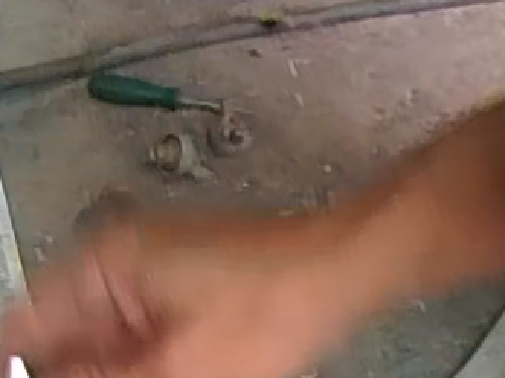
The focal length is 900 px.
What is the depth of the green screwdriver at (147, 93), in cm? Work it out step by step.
Edge pixels: (87, 83), (224, 110)
Real size across the view: about 9.2 cm
Size in pixels = sqrt((224 - 87)^2 + (110 - 83)^2) = 140 px
Distance = focal length * real size / size in pixels = 900 * 9.2 / 140 = 59.1 cm
